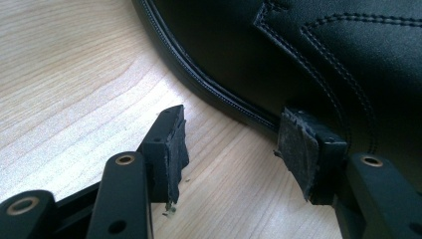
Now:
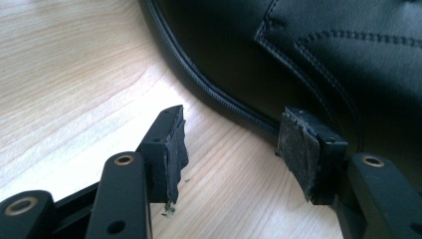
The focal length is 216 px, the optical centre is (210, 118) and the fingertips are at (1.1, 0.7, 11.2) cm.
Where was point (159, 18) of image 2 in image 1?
[148, 1]
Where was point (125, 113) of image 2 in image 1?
[112, 108]
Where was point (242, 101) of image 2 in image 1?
[240, 94]
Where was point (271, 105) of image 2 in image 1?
[272, 99]
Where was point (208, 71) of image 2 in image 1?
[202, 61]
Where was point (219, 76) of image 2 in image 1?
[214, 67]
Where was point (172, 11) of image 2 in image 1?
out of view
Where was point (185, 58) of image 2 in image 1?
[177, 46]
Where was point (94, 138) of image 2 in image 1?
[76, 137]
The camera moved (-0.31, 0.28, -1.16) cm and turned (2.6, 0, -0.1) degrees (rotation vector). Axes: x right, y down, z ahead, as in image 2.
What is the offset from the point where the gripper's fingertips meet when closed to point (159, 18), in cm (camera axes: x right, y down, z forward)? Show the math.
In image 1: (148, 1)
Lens distortion: small
Corrected for the turn = (148, 1) rotated by (-2.6, 0, 0.1) degrees = (150, 13)
Parallax in x = 150 - 159 = -9 px, too small to triangulate
Depth by eye ≈ 13.7 cm
Right of the camera = (x - centre x) × depth / focal length = (159 - 210) × 13.7 / 216 = -3.2 cm
Down from the camera = (y - centre y) × depth / focal length = (18 - 118) × 13.7 / 216 = -6.3 cm
From the fingertips = (right, down, depth) - fingertips = (-3.2, -6.3, 13.7) - (1.1, 0.7, 11.2) = (-4.3, -7.0, 2.5) cm
Between the fingers? no
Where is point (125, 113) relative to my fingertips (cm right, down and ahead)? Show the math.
In image 1: (112, 108)
Lens distortion: small, but the parallax is too slight for a reliable depth
Depth by eye ≈ 12.8 cm
Right of the camera = (x - centre x) × depth / focal length = (125 - 210) × 12.8 / 216 = -5.0 cm
Down from the camera = (y - centre y) × depth / focal length = (113 - 118) × 12.8 / 216 = -0.3 cm
From the fingertips = (right, down, depth) - fingertips = (-5.0, -0.3, 12.8) - (1.1, 0.7, 11.2) = (-6.1, -1.0, 1.6) cm
Between the fingers? no
